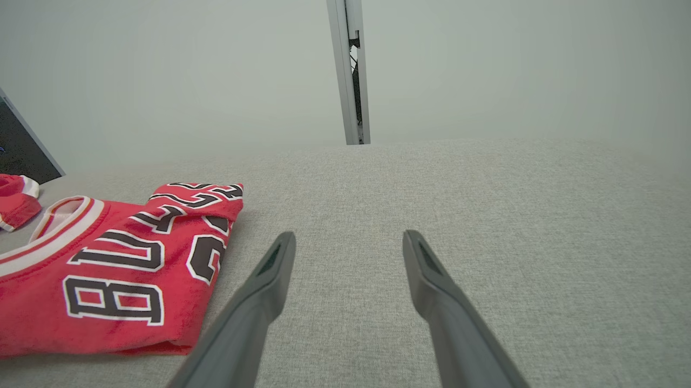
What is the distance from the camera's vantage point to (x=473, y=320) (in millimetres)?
69

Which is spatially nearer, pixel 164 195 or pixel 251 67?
pixel 164 195

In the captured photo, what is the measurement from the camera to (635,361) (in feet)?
0.452

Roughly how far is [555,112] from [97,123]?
1.214 m

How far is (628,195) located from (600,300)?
153 mm

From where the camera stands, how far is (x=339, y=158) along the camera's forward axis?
0.377 metres

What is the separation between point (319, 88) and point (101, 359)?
0.629 meters

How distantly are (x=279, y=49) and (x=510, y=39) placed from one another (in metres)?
0.497

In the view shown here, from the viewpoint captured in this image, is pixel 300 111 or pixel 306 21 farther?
pixel 300 111

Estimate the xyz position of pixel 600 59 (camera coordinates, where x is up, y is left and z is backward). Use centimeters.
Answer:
(33.2, -53.9, -53.3)

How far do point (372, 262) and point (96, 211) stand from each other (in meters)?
0.247

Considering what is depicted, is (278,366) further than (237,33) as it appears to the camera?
No

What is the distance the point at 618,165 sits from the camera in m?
0.293

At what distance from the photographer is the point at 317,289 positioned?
193 millimetres

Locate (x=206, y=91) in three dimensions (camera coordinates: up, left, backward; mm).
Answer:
(314, 352, -666)

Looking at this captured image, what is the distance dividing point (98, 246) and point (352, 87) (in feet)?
2.002

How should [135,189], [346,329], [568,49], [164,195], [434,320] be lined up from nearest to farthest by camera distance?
[434,320] → [346,329] → [164,195] → [135,189] → [568,49]

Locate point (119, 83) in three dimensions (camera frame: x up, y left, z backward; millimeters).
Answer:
(344, 589, -669)

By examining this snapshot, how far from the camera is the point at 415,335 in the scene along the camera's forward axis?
0.160 meters

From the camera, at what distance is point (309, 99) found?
0.659 m

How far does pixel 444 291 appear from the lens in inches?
3.09

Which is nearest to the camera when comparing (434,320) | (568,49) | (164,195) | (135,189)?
(434,320)

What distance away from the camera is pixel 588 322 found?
15.6 cm
